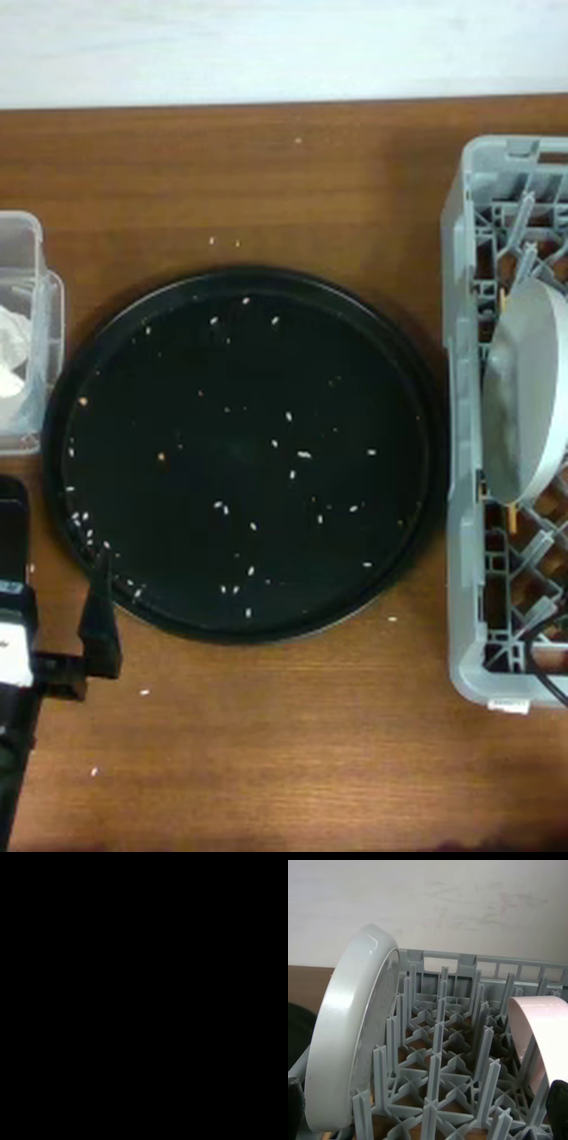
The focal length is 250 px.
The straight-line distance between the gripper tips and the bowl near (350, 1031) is 7.5 centimetres.
